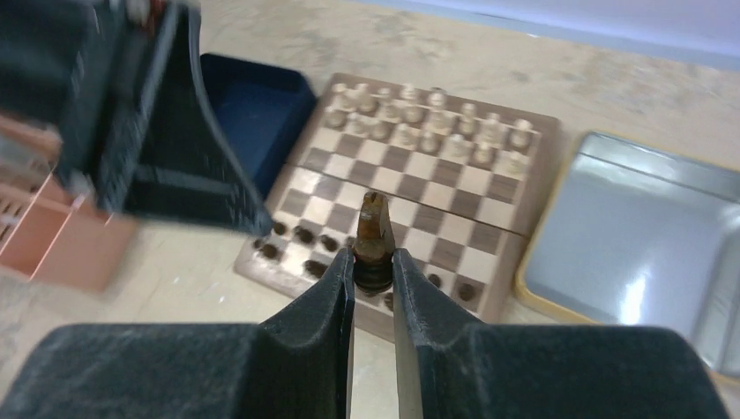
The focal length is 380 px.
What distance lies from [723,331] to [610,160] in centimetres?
18.5

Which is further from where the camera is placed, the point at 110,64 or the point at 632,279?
the point at 632,279

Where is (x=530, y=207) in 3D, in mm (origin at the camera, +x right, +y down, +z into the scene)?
(163, -2, 386)

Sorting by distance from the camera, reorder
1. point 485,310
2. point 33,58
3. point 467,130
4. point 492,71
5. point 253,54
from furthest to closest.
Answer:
point 253,54, point 492,71, point 467,130, point 485,310, point 33,58

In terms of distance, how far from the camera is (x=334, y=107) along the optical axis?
0.488 metres

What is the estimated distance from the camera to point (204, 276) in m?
0.468

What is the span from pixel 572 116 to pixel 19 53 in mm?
474

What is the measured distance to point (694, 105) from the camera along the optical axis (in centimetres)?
41.4

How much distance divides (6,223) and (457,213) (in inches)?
25.45

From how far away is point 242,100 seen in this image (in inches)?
22.04

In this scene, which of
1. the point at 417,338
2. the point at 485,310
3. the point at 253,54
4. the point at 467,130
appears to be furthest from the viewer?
the point at 253,54

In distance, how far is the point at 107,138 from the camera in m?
0.163

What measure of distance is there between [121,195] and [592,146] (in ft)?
1.347

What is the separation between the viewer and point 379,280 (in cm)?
13.7

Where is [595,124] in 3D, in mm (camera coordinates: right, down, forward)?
(258, -97, 431)

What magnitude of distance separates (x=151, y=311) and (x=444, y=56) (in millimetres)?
496

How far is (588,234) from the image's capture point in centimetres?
38.6

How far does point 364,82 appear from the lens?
49.3 centimetres

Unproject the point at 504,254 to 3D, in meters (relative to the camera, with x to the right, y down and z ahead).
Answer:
(0.133, 0.045, 0.375)

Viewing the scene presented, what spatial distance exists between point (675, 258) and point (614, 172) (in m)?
0.103

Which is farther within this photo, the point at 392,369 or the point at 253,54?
the point at 253,54

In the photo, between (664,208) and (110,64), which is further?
(664,208)

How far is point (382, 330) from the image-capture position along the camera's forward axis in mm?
375
